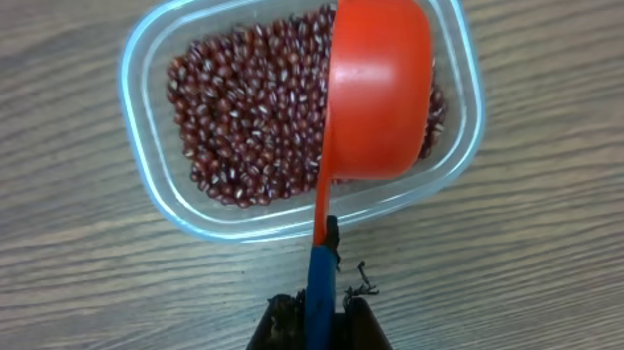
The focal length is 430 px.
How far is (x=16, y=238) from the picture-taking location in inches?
10.84

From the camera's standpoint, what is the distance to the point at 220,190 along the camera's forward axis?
22.5 centimetres

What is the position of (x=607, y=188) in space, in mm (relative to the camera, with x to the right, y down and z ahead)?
(186, 8, 260)

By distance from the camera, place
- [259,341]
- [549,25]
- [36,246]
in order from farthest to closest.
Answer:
[36,246]
[549,25]
[259,341]

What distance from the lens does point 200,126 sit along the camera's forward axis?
8.87 inches

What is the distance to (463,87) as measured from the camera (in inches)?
7.49

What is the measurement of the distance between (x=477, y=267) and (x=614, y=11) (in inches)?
7.09

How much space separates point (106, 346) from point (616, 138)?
1.138 ft

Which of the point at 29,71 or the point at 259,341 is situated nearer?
the point at 259,341

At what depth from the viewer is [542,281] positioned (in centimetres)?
26.6

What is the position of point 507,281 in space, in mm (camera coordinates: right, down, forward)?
(124, 68, 267)

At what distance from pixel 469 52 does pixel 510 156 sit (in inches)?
4.04

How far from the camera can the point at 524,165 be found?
0.261 metres

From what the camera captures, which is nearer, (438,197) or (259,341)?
(259,341)

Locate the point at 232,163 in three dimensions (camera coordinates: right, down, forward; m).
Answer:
(-0.042, -0.006, 0.229)

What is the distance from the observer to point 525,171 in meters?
0.261

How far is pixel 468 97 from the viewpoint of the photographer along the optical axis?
189 mm

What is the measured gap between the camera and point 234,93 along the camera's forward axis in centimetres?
22.7

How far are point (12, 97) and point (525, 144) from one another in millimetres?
317

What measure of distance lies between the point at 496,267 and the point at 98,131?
0.261m

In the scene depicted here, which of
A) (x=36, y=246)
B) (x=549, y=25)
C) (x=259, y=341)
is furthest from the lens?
(x=36, y=246)

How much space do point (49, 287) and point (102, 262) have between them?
1.47 inches
